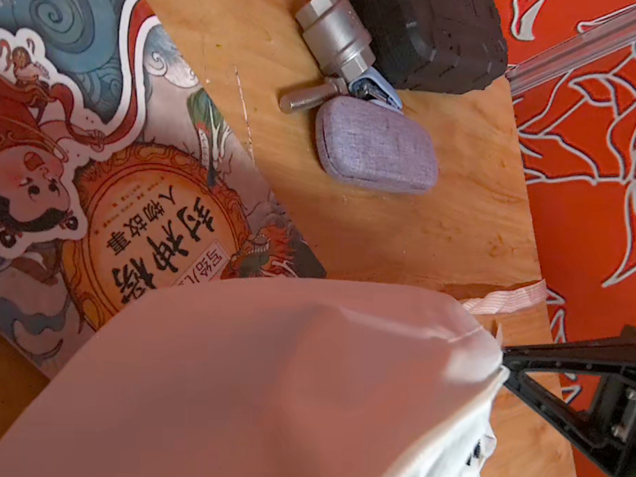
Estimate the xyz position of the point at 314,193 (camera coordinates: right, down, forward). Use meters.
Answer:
(-0.002, -0.032, 0.370)

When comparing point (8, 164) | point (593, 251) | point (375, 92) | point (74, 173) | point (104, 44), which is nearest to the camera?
point (8, 164)

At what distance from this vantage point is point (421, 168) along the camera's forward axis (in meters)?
0.436

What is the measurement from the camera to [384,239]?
426 mm

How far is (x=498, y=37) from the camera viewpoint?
0.559 m

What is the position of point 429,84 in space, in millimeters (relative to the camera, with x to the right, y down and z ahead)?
(117, -149, 498)

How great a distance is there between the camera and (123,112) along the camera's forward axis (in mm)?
260

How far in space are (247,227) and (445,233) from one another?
0.280 metres

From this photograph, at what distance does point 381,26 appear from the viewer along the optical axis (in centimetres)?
41.7

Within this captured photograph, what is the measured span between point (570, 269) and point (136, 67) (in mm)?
737

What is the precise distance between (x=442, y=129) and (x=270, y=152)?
291 millimetres

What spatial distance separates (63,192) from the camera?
0.228 meters

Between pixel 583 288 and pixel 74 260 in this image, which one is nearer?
pixel 74 260

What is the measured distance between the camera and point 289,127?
1.196ft

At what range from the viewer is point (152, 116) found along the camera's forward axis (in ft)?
0.893

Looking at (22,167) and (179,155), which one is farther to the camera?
(179,155)

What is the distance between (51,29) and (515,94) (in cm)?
79.6

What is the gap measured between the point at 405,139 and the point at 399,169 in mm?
27

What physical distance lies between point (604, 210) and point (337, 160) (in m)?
0.588

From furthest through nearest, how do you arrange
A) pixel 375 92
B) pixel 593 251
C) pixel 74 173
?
pixel 593 251
pixel 375 92
pixel 74 173

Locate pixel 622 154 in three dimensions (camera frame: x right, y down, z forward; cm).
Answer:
(48.0, -12.2, 73.6)

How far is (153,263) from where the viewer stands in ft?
0.828

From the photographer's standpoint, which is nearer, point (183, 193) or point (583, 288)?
point (183, 193)
